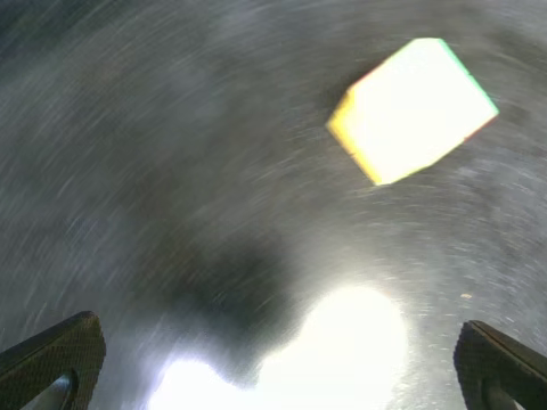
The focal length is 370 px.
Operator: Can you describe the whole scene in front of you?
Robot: You are looking at a dark, shiny, mottled surface with a bright glare near the bottom. A pale, washed-out block-like object with yellow and greenish edges sits toward the upper right. The two dark fingers of your gripper show at the lower left and right corners, with nothing held between them.
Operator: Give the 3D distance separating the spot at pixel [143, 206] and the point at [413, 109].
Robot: 6.3 inches.
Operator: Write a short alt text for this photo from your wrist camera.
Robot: A bright, overexposed block-like object lies on a dark, glossy surface with strong light reflections.
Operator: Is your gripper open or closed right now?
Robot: It is open.
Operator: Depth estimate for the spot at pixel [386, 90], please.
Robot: 7.6 inches.
